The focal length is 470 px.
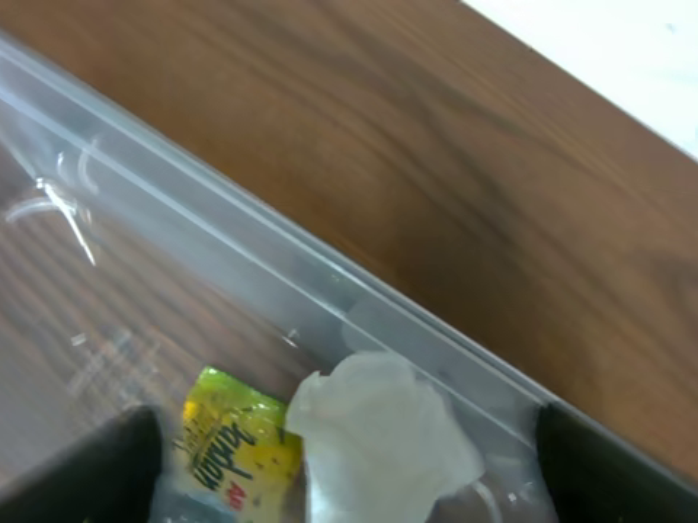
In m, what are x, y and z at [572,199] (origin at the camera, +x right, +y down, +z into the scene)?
(0.142, -0.039, 0.300)

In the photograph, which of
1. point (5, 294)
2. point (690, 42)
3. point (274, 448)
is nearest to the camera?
point (274, 448)

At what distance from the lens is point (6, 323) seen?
216 mm

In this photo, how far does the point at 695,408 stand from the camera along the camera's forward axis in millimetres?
258

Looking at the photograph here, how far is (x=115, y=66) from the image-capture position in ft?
0.934

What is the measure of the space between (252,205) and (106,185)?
0.248ft

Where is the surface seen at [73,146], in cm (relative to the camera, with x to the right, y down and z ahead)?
(-14.5, -6.1, 24.6)

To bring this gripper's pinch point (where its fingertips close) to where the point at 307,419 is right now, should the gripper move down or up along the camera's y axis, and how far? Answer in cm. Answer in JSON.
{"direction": "down", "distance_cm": 3.1}

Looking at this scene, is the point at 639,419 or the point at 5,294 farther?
the point at 639,419

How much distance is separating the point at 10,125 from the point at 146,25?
11.0 cm

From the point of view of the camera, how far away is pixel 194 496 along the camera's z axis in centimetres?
16.6

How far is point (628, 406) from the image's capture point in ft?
0.828

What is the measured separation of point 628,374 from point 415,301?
12.6 cm

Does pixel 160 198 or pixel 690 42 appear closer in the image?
pixel 160 198

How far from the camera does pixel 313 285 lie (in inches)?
9.83

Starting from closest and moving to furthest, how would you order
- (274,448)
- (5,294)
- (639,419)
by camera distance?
(274,448), (5,294), (639,419)

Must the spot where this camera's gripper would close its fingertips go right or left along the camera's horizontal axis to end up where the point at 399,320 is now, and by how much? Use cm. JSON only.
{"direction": "right", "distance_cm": 2.7}

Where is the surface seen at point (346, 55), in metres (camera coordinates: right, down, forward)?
(-0.002, -0.138, 0.317)

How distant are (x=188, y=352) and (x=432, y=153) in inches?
7.27

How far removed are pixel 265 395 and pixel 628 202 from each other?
259mm

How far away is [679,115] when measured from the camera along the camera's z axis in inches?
12.18

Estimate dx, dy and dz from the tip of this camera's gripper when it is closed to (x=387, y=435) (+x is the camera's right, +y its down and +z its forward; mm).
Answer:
(16, 34, 88)

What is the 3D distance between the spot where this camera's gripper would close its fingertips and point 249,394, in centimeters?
12.2

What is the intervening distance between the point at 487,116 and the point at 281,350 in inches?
8.11

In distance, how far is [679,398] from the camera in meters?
0.259

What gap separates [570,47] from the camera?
1.055 ft
